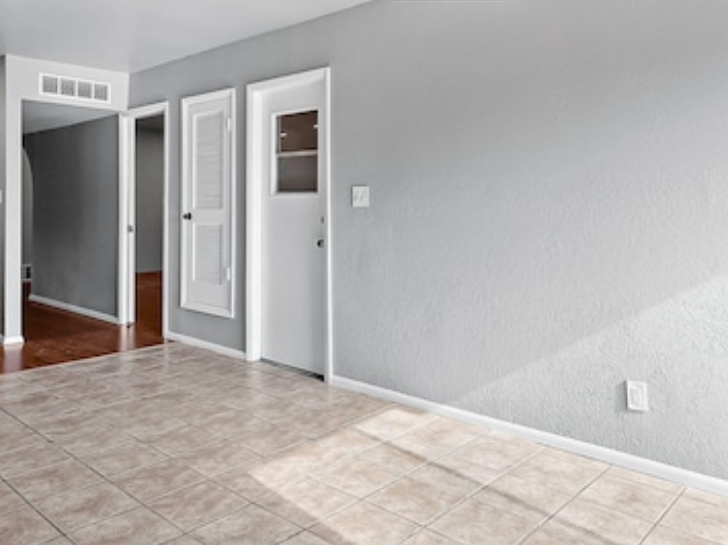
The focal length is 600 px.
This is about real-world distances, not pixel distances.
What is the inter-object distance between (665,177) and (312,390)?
7.69 ft

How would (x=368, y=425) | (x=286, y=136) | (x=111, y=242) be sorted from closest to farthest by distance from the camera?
(x=368, y=425), (x=286, y=136), (x=111, y=242)

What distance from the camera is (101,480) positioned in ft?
8.40

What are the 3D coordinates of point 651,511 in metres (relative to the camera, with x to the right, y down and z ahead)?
(1.08, 0.89, 2.42)

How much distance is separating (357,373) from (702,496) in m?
1.91

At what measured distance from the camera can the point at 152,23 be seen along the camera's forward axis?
390 centimetres

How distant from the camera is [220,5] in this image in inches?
140

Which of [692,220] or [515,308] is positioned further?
[515,308]

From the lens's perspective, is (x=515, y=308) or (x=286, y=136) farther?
(x=286, y=136)

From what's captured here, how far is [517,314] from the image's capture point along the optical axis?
3.06 meters

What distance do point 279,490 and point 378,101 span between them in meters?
2.21

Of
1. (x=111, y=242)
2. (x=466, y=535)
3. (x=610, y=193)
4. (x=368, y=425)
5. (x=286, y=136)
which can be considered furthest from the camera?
(x=111, y=242)

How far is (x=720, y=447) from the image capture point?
8.34ft

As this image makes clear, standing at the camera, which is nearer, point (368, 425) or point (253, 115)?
point (368, 425)

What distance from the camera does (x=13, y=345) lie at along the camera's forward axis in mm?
4920

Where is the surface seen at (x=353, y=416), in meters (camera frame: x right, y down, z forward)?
(-0.06, 0.78, 3.39)

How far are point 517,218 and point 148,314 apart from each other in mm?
4666

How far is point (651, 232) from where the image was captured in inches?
103

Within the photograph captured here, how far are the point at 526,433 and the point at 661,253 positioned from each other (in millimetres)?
1103

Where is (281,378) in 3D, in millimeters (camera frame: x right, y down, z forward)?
(-557, 691, 4092)

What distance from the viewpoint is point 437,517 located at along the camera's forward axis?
2344 millimetres

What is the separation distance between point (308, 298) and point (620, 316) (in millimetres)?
2074

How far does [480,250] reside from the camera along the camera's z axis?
10.4 feet
